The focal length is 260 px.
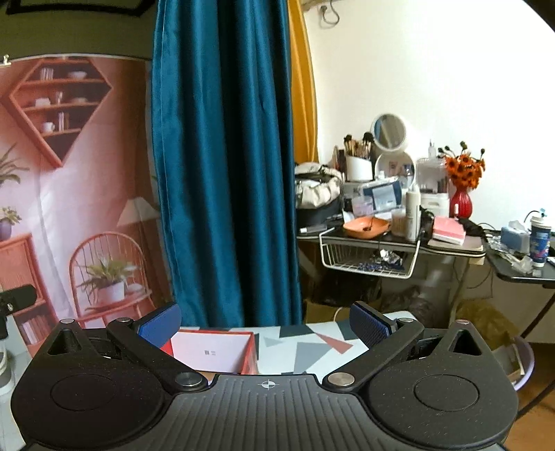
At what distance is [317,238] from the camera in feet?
3.104

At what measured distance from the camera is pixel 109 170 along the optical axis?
3.429 ft

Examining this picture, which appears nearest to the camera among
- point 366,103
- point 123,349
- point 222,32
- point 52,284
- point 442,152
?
point 123,349

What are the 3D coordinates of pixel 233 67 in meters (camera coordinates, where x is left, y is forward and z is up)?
(0.102, 0.691, 0.564)

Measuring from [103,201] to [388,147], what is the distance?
1375mm

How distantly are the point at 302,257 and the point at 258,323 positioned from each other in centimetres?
46.2

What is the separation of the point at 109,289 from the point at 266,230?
85.6 centimetres

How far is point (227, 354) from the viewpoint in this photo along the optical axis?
597mm

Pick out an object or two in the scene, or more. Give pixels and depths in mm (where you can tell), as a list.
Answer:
- cluttered dressing table [399, 239]: 780 mm
- orange dish [366, 227]: 845 mm
- wire basket [368, 257]
- tabletop [305, 343]: 723 mm
- red vase [460, 203]: 917 mm

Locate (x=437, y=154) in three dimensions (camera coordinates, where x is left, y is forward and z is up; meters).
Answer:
(-0.809, 0.971, 0.417)

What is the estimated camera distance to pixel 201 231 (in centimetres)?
75.1

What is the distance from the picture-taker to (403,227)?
777 millimetres

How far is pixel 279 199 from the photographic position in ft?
2.833

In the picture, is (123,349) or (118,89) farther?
(118,89)

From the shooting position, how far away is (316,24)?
1142 mm

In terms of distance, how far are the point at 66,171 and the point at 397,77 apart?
1644 mm

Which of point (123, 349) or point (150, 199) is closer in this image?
point (123, 349)

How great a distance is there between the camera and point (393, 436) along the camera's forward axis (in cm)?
3.6
